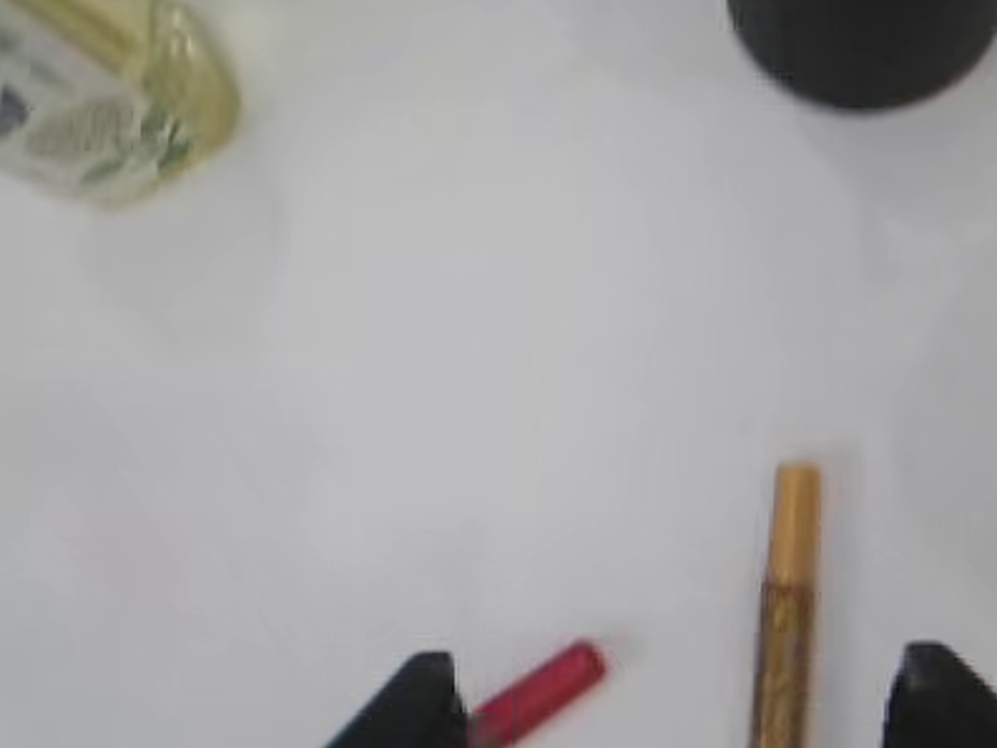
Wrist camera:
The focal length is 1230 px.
Project the fingertip-to-gold glue pen near (774,706) vector onto the approach axis: how long is it (cm)?
Answer:
around 15.8 cm
How far do you have to raise or lower the gripper, in its own frame, to point straight at the red glue pen near (536,701) (cm)?
Answer:
12.9 cm down
teleop check: sideways distance from claw to the red glue pen near (536,701) (cm)?
Answer:
3.2 cm left
